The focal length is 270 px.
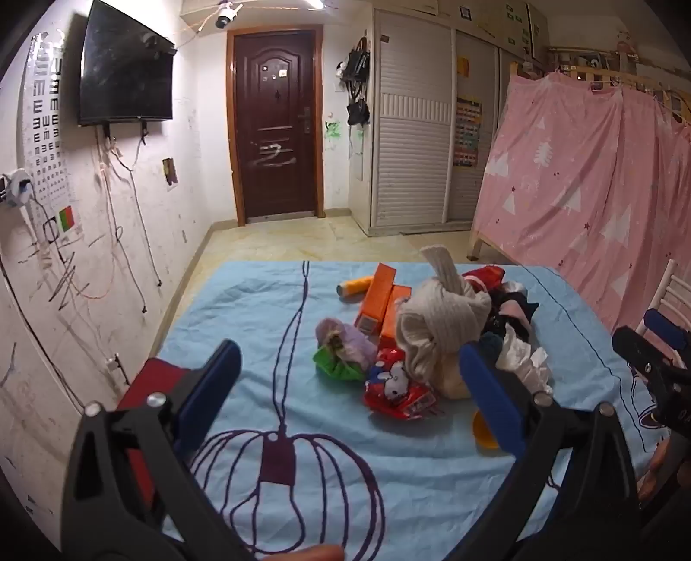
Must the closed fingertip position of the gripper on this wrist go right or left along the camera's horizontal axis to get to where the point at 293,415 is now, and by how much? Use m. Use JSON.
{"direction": "left", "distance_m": 0.045}

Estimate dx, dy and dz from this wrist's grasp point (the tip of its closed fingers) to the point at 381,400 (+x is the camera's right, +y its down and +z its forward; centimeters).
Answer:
(2.4, 6.2, 5.3)

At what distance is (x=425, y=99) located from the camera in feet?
5.911

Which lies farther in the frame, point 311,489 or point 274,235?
point 274,235

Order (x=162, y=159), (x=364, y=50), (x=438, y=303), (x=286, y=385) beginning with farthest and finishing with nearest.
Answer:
(x=364, y=50)
(x=162, y=159)
(x=286, y=385)
(x=438, y=303)

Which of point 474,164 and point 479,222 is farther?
point 474,164

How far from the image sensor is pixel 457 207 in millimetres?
2459

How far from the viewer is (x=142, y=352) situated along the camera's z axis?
0.923 m

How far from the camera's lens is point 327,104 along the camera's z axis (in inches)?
85.31

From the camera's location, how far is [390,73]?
5.343 feet

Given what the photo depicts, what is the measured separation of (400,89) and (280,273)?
204.1cm

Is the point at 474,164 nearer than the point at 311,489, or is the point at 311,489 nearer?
the point at 311,489

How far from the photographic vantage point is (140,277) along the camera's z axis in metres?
1.022

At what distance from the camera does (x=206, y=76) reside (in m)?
1.691

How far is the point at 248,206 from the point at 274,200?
0.902 feet

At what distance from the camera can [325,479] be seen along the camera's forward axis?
14.1 centimetres

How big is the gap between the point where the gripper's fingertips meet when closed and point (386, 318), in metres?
0.135

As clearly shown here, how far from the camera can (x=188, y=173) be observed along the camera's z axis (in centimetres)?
178.2

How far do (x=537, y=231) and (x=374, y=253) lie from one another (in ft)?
4.022

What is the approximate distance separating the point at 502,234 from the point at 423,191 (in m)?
0.877

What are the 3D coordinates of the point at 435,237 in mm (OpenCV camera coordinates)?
(792, -325, 2377)

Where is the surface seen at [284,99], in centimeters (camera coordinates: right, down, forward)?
(-61.9, -164.8, 209.6)

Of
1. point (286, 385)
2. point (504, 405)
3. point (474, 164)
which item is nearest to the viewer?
point (504, 405)

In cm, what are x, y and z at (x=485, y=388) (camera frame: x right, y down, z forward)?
(4.9, 4.2, 8.1)

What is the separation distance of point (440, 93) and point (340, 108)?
3.138 ft

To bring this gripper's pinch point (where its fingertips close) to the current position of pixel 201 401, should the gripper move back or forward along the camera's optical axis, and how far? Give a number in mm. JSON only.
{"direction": "back", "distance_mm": 61}

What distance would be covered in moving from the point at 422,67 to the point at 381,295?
2.247 meters
